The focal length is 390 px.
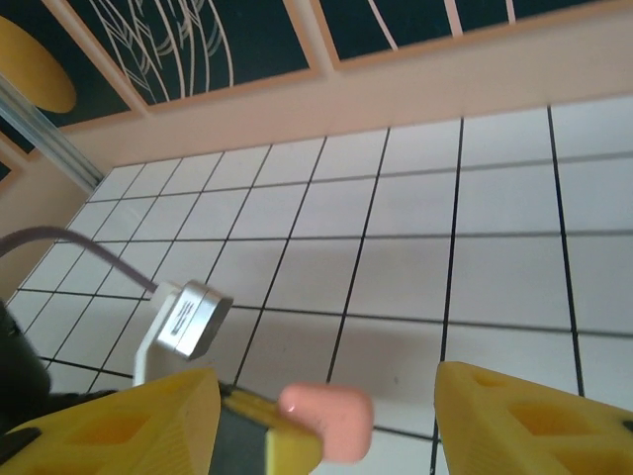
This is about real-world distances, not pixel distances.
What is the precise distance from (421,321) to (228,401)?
0.206 metres

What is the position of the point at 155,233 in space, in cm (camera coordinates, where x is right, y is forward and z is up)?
(-25.4, 61.6, 1.4)

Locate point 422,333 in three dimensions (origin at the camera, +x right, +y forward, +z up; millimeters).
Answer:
(98, 357, -84)

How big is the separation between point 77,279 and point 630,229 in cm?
71.8

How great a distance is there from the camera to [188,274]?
1.731 ft

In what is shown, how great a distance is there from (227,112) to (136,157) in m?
0.274

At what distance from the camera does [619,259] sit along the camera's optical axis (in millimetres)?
332

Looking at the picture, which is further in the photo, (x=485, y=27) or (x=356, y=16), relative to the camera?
(x=356, y=16)

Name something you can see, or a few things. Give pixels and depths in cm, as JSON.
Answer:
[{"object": "case", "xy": [326, 421], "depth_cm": 22.8}]

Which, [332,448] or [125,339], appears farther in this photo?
[125,339]

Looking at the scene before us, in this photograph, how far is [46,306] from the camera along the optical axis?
1.978ft

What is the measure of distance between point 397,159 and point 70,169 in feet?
2.291

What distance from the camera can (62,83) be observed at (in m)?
0.670

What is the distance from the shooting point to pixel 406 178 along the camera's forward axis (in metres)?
0.487

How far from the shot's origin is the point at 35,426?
0.216 feet

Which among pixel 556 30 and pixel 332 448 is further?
pixel 556 30

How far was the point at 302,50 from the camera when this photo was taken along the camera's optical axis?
1.658 feet

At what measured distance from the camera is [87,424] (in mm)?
67
